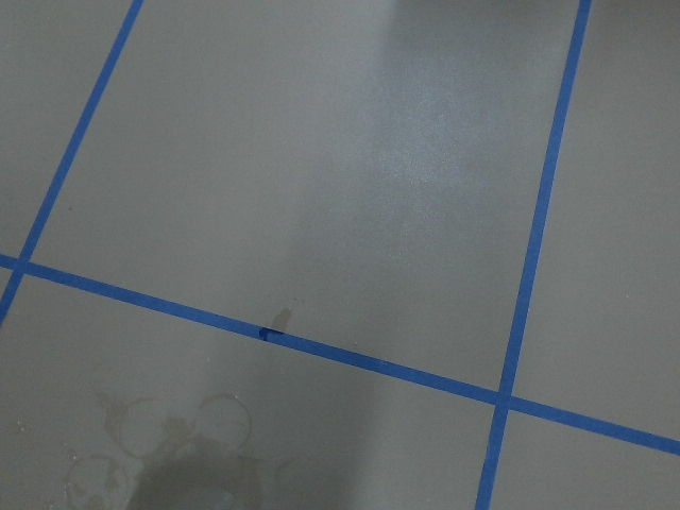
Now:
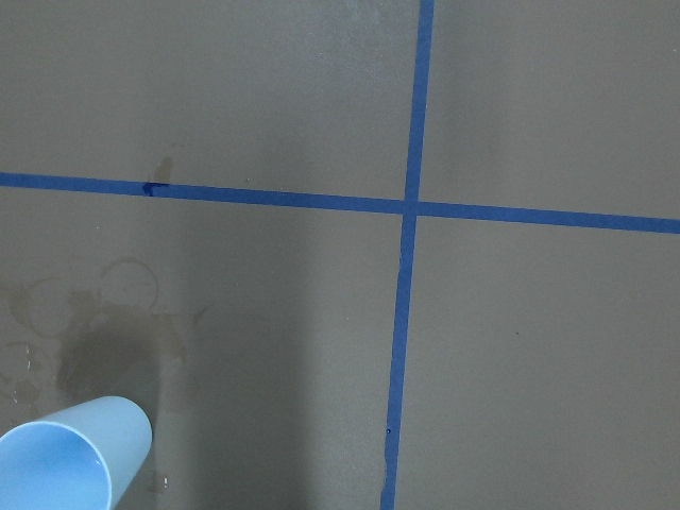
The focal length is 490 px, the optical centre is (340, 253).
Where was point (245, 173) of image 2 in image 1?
[354, 337]
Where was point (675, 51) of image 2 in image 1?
out of view
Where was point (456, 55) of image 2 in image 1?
[561, 270]
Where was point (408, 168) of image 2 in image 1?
[506, 362]
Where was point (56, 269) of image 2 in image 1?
[160, 391]
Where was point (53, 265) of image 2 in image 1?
[158, 386]
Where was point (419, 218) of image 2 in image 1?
[510, 412]
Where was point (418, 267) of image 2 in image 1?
[503, 461]
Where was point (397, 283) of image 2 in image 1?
[482, 473]
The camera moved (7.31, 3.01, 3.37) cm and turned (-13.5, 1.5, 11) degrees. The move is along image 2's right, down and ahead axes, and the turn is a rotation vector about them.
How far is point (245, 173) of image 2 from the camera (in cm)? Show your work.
Match in image 1: (354, 337)
Lens distortion: small
Corrected for the turn = (354, 337) rotated by (13.5, -1.5, -11) degrees = (346, 218)
Parallax in x = 346 - 245 = 101 px
Pixels from centre = 346 - 340 = 6 px
Depth = (focal length × move right - pixels from centre × move ahead) / parallax = (490 × 7.31 - 6 × 3.37) / 101 = (3581.9 - 20.22) / 101 = 3561.68 / 101 = 35.3 cm
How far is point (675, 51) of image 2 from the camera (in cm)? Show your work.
Match in image 1: out of view, so can't triangulate
Estimated depth ≈ 34.3 cm
